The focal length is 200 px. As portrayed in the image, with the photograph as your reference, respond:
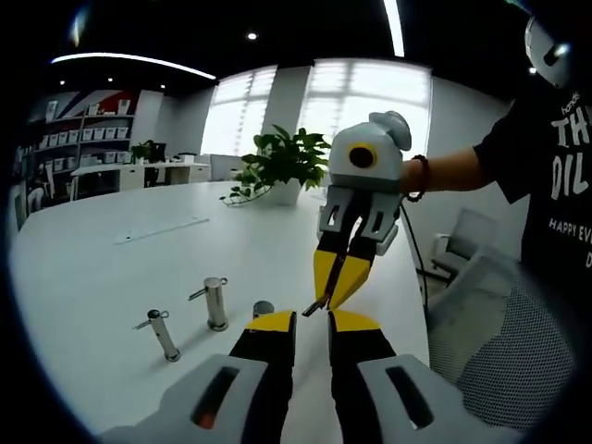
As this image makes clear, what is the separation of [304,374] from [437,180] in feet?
1.092

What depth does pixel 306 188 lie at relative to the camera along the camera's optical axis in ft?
3.141

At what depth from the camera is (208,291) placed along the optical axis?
6.86 inches

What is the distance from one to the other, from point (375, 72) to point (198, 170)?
3.229 m

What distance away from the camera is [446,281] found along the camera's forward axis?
2.069m

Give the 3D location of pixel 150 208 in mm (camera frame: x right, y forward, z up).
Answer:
(-531, 504, 57)

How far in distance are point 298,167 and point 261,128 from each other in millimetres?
2856

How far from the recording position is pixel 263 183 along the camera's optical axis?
78.7cm

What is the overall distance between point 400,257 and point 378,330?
1.660 feet

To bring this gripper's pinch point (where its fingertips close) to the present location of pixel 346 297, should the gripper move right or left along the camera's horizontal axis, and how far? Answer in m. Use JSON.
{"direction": "right", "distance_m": 0.028}

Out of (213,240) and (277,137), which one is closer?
(213,240)

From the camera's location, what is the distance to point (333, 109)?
7.984 feet

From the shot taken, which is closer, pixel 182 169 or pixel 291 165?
pixel 291 165

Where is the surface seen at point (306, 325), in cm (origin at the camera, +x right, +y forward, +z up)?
(-0.1, 23.5, -13.1)

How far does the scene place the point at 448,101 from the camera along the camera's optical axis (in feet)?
5.639

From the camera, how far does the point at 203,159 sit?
3.702 meters

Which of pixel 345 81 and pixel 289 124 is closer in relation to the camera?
pixel 345 81

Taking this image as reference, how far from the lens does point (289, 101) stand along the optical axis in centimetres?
265.6

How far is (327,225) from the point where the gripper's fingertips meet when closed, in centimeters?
9.6

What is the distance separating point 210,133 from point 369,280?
469.9 centimetres

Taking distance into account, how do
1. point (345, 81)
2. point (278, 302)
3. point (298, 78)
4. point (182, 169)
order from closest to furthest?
point (278, 302) → point (345, 81) → point (298, 78) → point (182, 169)

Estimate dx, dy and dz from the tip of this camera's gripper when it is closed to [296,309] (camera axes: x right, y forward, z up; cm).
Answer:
(-1.9, 14.6, -6.1)

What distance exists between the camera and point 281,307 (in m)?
0.259

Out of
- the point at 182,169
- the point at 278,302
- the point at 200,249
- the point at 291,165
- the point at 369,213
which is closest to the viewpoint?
the point at 369,213

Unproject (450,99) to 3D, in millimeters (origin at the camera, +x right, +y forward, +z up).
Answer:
(1929, 1690, 1699)

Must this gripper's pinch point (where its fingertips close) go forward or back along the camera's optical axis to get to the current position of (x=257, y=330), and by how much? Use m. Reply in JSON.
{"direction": "back", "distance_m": 0.031}

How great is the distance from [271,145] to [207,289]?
811 mm
